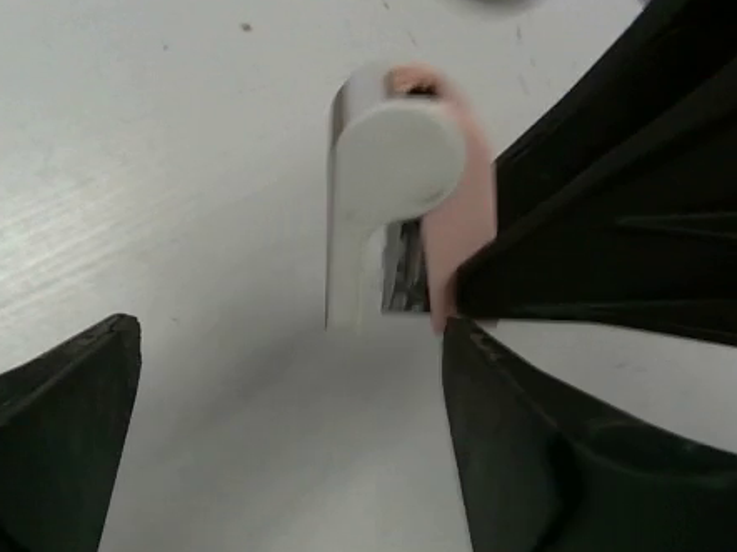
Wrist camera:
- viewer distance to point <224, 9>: 0.393 m
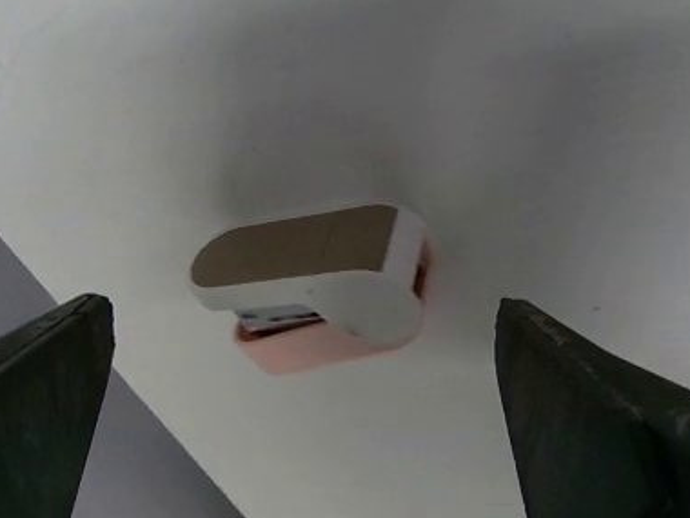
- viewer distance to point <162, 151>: 0.193 m
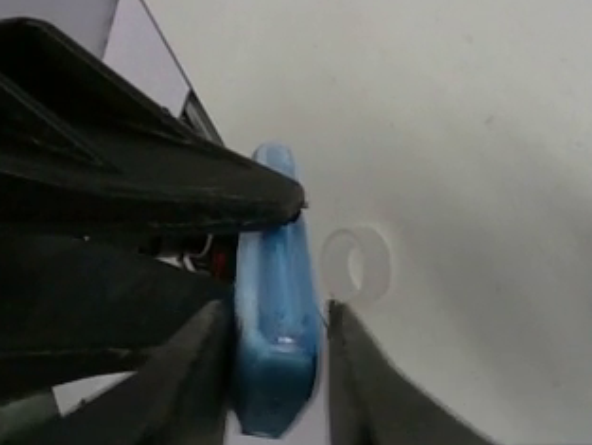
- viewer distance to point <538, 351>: 0.386 m
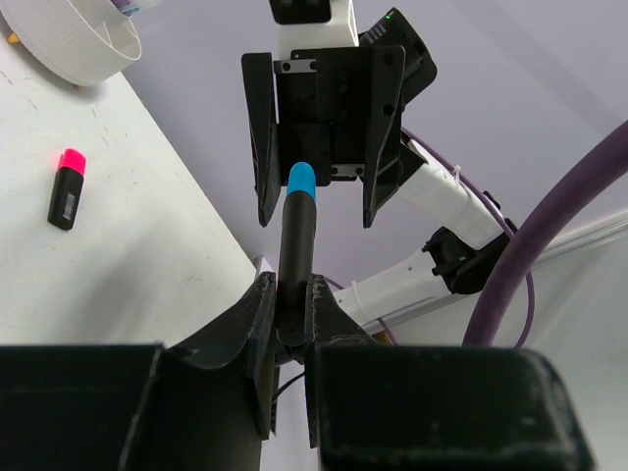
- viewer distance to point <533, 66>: 0.702 m
